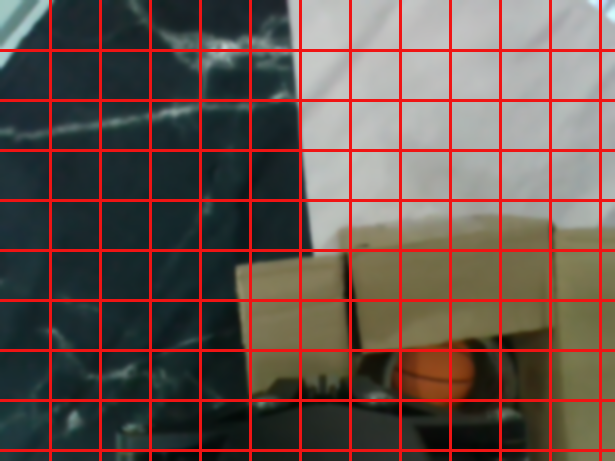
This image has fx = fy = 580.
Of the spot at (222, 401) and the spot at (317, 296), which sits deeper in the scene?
spot at (222, 401)
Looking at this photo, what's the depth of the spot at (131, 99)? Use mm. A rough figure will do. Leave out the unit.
434
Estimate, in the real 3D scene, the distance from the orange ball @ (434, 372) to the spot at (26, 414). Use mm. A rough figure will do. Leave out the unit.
309
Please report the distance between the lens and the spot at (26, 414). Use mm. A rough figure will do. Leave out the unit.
452
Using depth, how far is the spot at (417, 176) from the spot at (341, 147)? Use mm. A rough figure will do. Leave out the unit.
61
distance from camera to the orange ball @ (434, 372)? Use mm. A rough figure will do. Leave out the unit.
379
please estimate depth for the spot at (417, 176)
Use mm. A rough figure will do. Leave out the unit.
430
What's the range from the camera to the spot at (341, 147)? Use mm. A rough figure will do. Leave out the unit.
431
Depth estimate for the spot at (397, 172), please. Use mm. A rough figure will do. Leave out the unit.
431
